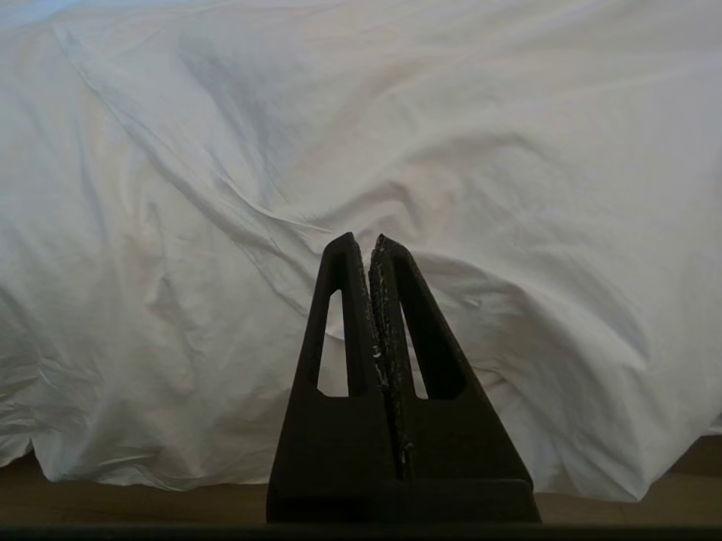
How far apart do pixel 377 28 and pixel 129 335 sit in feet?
1.126

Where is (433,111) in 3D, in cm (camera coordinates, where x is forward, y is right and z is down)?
(37.5, 5.5, -12.2)

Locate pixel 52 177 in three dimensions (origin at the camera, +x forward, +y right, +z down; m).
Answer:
(0.415, -0.275, -0.083)

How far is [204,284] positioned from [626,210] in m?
0.318

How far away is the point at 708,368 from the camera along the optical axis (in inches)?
13.20

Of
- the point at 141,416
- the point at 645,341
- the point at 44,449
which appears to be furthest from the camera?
the point at 44,449

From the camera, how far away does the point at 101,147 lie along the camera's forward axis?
0.425m

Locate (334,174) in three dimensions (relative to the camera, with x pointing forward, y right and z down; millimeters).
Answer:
(365, -21, -72)

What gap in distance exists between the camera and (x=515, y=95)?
37.1cm

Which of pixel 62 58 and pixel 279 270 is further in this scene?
pixel 62 58

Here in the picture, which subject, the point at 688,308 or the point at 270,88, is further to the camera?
the point at 270,88

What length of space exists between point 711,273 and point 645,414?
103mm

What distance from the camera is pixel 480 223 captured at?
35.6cm

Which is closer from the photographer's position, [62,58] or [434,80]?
[434,80]

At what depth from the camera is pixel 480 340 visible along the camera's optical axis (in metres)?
0.393

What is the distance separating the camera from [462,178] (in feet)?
1.184

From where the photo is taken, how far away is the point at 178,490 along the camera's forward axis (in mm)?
522

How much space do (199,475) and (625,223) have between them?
445 mm

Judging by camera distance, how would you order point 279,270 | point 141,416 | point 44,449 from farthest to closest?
1. point 44,449
2. point 141,416
3. point 279,270

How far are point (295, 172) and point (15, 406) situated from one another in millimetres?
413

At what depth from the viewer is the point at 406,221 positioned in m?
0.362

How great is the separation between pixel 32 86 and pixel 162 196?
0.205 meters

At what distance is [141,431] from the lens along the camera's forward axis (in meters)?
0.438
